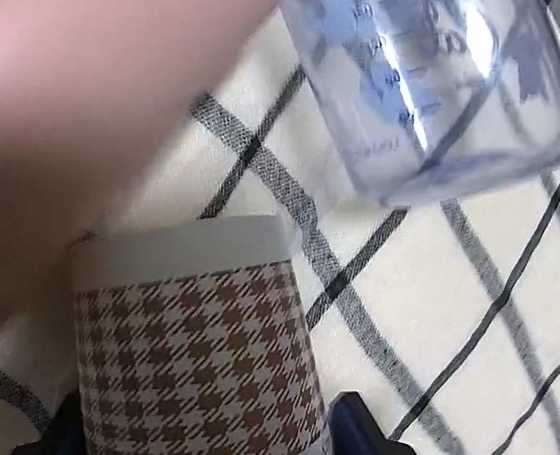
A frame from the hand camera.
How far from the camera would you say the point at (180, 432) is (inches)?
3.1 in
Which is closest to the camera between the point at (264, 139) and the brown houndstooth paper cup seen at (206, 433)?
the brown houndstooth paper cup seen at (206, 433)
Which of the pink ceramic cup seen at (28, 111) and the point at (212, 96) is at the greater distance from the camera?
the point at (212, 96)
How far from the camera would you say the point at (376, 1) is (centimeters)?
13.2 cm
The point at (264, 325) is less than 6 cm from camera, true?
nope
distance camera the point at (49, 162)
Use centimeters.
6.8 cm
